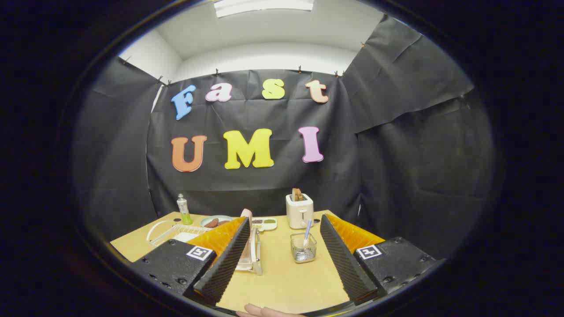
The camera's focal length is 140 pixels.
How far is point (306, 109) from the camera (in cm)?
108.0
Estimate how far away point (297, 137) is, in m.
1.047
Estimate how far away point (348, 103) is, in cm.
110.8
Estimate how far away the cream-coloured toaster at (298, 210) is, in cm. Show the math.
Real size ≈ 13.2 cm
Edges: (286, 212), (313, 209)
Size in pixels = √((313 − 286)² + (212 − 209)²) = 27 px
Distance from the camera = focal length × real size ÷ size in pixels = 140 × 13.2 ÷ 27 = 68.4 cm
